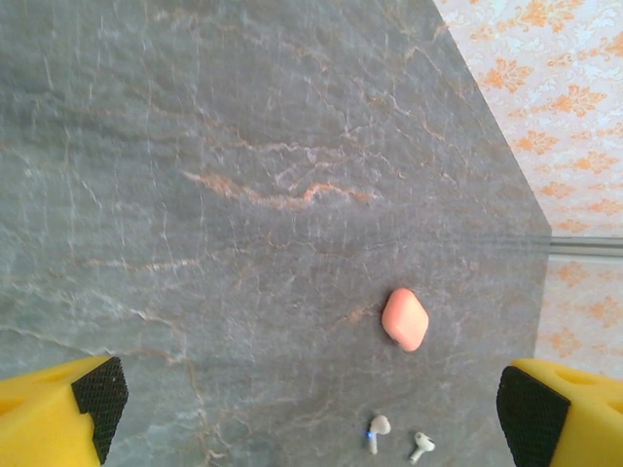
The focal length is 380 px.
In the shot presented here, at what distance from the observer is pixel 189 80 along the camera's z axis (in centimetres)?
21.3

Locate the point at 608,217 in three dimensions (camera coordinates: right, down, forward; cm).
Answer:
(54.2, -3.1, 68.0)

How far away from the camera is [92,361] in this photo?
3.39 inches

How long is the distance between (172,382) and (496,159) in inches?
20.48

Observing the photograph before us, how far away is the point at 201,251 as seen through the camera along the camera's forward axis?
221mm

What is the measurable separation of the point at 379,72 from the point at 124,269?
0.885ft

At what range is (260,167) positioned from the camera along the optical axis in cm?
25.0

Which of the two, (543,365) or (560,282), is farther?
(560,282)

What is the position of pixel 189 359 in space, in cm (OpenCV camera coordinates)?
(-6.7, 7.1, 21.8)

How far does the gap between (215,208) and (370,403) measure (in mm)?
232

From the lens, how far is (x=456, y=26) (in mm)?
428

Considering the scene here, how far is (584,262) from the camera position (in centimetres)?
77.4

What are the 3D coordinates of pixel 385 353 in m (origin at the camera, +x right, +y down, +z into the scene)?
(0.074, 0.112, 0.358)

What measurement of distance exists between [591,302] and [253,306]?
77.2cm

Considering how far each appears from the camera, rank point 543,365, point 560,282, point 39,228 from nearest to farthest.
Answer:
1. point 543,365
2. point 39,228
3. point 560,282

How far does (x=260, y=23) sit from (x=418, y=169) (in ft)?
0.708

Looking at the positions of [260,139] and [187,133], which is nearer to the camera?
[187,133]

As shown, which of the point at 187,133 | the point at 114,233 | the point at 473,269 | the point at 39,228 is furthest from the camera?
the point at 473,269

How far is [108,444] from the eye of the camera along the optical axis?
90 mm

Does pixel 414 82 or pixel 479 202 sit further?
pixel 479 202

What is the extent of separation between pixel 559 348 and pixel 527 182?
34.6 centimetres

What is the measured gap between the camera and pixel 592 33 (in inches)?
15.42

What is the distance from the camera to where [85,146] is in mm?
177
